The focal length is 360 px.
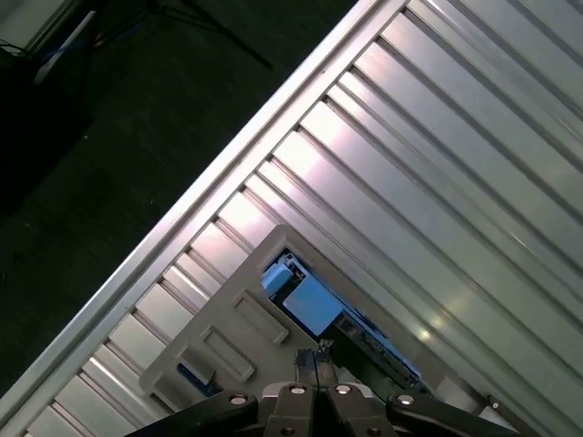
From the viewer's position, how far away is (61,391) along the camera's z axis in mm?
344

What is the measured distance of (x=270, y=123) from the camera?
35.3 cm

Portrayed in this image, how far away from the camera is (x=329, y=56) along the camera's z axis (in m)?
0.35

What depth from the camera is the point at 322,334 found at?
0.19 meters

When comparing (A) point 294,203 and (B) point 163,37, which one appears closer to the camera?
(A) point 294,203

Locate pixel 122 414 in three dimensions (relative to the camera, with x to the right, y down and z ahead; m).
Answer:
(-0.163, 0.185, 0.343)

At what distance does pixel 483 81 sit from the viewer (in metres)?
0.35

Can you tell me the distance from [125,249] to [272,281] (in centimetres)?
109.3

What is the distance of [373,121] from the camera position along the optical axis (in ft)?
1.16

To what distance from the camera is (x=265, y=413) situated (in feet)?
0.34

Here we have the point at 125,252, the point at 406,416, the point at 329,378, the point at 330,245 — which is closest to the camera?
the point at 406,416

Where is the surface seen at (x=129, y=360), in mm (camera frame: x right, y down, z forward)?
(-156, 133, 346)

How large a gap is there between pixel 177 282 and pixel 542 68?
1.361 feet

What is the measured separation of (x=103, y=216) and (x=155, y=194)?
0.18m

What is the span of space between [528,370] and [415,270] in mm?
149

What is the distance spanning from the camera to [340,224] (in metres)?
0.35

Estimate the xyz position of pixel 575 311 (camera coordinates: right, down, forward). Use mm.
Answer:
(279, 88, 350)

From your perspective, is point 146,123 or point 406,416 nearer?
point 406,416

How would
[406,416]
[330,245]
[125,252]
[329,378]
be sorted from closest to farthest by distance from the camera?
[406,416] < [329,378] < [330,245] < [125,252]

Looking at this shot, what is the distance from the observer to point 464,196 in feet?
1.15

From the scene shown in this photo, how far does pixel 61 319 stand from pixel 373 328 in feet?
3.88

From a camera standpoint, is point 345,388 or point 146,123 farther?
point 146,123

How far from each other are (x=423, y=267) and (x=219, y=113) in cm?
96.6
